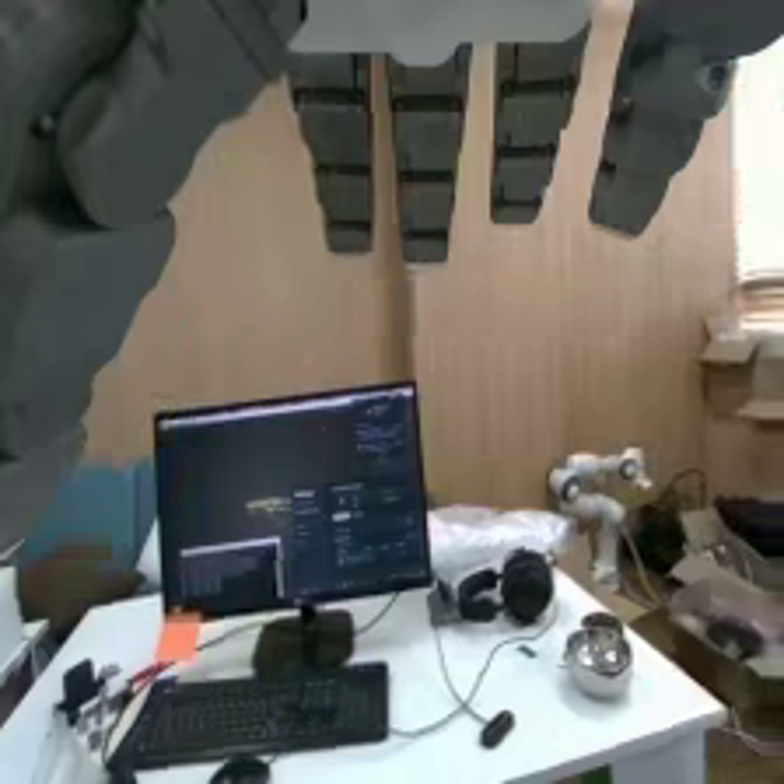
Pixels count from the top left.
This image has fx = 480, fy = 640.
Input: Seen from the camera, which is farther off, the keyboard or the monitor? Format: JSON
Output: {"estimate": "monitor"}
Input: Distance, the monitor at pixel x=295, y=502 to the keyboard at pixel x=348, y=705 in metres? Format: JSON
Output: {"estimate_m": 0.311}
